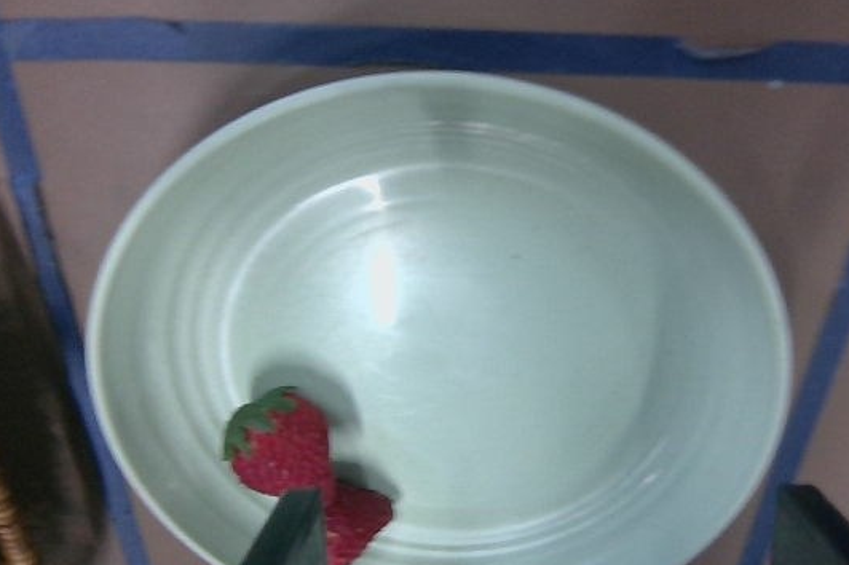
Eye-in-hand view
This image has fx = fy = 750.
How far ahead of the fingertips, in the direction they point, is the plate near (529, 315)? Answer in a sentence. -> Projected onto the approach axis, the distance from the fingertips to the plate near (529, 315) comes to 6.6cm.
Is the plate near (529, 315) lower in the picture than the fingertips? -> Nope.
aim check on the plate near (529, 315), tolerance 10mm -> Nope.
